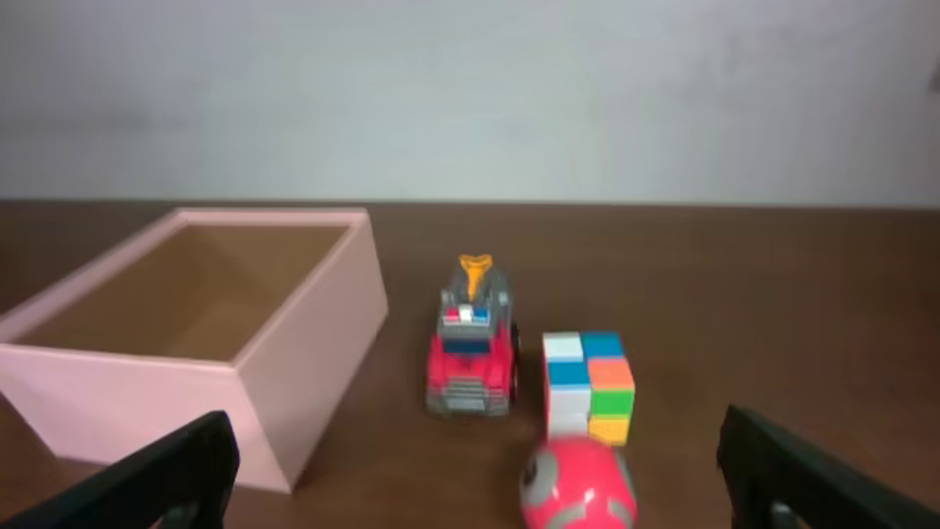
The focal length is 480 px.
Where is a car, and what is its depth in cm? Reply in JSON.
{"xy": [475, 340], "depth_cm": 31.2}
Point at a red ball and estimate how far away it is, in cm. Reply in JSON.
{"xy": [576, 478], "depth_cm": 22.6}
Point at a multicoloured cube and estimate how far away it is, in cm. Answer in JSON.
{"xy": [589, 375], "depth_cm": 28.7}
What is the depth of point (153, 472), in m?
0.072
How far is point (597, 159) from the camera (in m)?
0.584
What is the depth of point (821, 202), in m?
0.551
